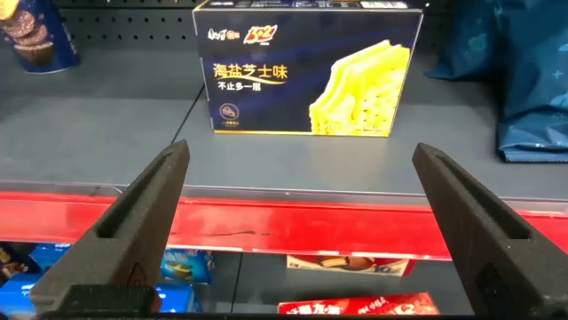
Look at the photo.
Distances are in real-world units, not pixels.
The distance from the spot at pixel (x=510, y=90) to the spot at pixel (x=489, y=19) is 8.9 cm.
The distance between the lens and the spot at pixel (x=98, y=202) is 22.1 cm.
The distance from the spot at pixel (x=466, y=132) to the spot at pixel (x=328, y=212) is 16.4 cm.
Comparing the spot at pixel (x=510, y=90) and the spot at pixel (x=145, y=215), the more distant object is the spot at pixel (x=510, y=90).
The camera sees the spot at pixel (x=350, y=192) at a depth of 21.5 cm.
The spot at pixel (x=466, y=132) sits 27.0 cm from the camera.
